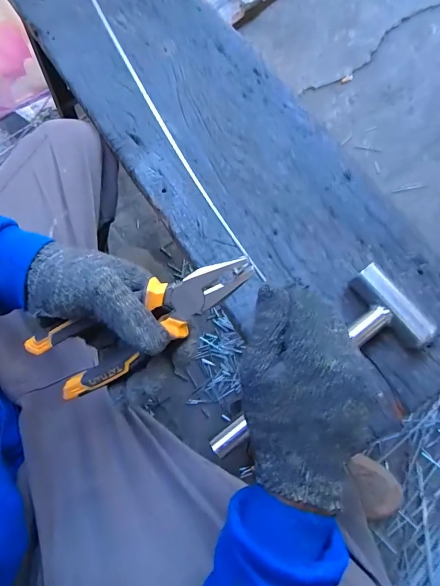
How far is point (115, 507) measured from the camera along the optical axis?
339mm

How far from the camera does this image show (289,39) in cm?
101.4

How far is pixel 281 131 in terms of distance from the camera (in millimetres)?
492

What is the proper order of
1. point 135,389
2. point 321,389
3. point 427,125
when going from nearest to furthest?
point 321,389 → point 135,389 → point 427,125

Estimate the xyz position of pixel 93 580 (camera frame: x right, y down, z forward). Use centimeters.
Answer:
(-10.3, 23.0, 31.7)

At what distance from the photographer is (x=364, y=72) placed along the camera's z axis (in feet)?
3.229

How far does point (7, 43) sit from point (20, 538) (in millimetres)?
1012

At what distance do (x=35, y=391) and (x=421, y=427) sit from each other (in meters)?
0.720

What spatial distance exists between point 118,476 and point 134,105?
1.468ft

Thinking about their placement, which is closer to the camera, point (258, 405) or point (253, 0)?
point (258, 405)

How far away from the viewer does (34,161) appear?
455 mm

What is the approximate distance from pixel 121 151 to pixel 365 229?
0.329 m

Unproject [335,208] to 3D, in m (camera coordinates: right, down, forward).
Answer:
(0.144, -0.107, 0.471)

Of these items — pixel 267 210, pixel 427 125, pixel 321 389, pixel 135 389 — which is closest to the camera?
pixel 321 389

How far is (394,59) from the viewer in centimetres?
99.1

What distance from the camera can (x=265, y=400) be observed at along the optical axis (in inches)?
10.28

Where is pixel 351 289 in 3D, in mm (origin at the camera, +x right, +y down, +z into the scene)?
(152, -5, 445)

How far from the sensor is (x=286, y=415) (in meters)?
0.256

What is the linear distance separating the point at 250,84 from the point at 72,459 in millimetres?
502

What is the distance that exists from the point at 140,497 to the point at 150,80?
52.1cm

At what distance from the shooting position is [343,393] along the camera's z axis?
0.850 ft

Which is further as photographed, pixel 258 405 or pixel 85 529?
pixel 85 529

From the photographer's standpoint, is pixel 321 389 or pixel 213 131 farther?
pixel 213 131
